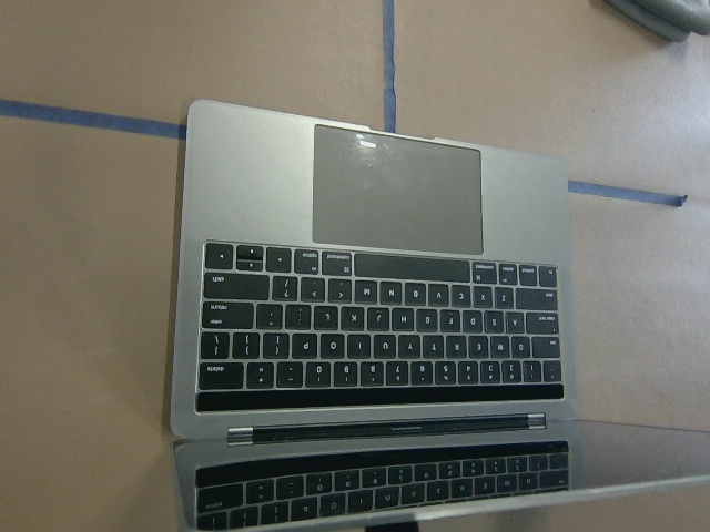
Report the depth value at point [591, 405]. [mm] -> 427 millimeters
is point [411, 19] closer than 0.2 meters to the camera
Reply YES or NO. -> NO
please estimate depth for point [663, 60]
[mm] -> 513 millimeters
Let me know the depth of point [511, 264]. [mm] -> 407 millimeters
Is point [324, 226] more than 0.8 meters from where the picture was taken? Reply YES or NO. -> NO
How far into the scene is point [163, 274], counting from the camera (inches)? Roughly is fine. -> 13 inches
